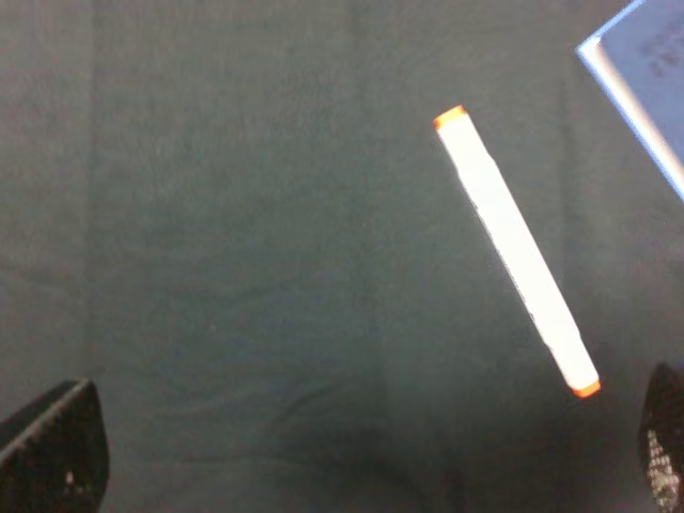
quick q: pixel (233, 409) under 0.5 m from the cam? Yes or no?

Yes.

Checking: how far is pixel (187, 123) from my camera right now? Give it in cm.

Seen from the camera, pixel (187, 123) lies at a depth of 29.0 cm.

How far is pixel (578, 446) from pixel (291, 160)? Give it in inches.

A straight line from pixel (578, 446) to pixel (291, 160) would be 7.8 in long.

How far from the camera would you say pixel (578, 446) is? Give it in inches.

The range from the camera to pixel (578, 446) is 12.7 in.

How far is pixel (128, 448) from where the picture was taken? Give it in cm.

Looking through the camera, pixel (128, 448) is about 29.0 cm away.

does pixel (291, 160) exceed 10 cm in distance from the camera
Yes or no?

Yes.

